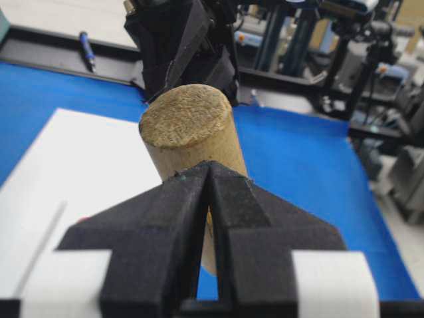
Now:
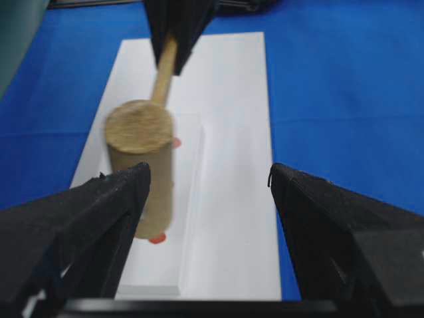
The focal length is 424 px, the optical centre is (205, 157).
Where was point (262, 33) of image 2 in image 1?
hidden
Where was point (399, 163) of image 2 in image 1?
hidden
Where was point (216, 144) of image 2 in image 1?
hidden
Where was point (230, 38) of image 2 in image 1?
hidden
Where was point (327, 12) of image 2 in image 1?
[255, 131]
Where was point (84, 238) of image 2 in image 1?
on the gripper
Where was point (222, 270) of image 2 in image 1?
out of view
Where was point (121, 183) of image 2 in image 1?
on the gripper
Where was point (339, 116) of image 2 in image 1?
hidden
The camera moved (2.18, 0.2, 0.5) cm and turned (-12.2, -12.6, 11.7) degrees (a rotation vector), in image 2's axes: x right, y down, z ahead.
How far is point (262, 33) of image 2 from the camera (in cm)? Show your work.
Match in image 1: hidden, so can't triangulate
Depth: about 67.5 cm
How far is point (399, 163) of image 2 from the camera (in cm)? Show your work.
Match in image 1: hidden, so can't triangulate
Depth: about 46.6 cm
